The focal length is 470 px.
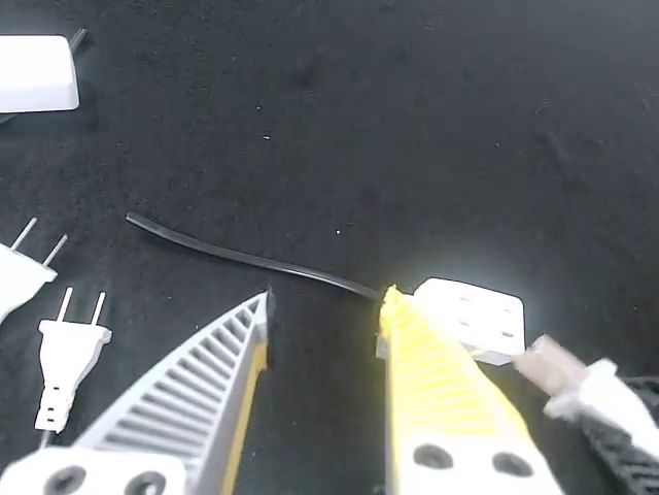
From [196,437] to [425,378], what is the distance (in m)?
0.045

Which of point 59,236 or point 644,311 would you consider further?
point 644,311

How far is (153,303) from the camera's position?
20.6 centimetres

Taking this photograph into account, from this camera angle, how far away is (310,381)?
0.205 m

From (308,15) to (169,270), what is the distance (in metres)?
0.207

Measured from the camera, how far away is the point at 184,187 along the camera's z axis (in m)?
0.237

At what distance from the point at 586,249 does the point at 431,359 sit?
220mm

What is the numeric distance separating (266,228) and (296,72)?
115 millimetres

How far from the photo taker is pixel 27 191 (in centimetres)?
22.0

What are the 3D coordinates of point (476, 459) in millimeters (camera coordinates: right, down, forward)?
(25, 35, 75)

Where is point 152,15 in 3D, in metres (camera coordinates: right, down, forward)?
(-0.102, -0.139, 0.292)

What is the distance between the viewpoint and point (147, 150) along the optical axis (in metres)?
0.244

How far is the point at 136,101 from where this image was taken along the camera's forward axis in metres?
0.258

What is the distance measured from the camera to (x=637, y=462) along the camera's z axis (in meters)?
0.123

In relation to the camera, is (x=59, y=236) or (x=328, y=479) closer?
(x=328, y=479)

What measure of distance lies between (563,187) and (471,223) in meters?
0.076

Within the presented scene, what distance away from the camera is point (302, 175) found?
256 mm

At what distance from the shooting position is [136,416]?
8.3 centimetres

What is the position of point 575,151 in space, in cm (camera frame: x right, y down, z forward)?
(17.0, -6.0, 31.1)

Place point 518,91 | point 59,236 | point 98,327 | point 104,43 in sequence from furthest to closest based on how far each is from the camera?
1. point 518,91
2. point 104,43
3. point 59,236
4. point 98,327

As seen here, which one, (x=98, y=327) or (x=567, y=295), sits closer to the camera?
(x=98, y=327)

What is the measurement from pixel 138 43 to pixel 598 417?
0.288 meters

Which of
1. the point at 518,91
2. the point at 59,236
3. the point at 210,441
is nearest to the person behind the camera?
the point at 210,441
